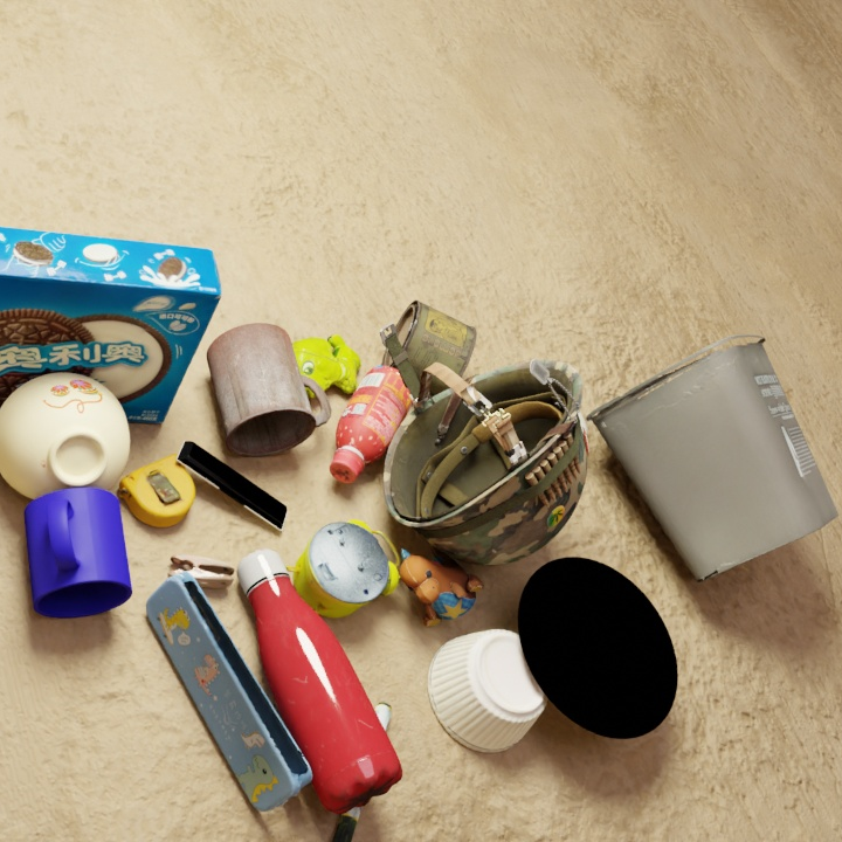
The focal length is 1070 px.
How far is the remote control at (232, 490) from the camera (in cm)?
102.0
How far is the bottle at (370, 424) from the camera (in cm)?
111.3
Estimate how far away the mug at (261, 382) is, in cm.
106.9
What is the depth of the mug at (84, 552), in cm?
88.1
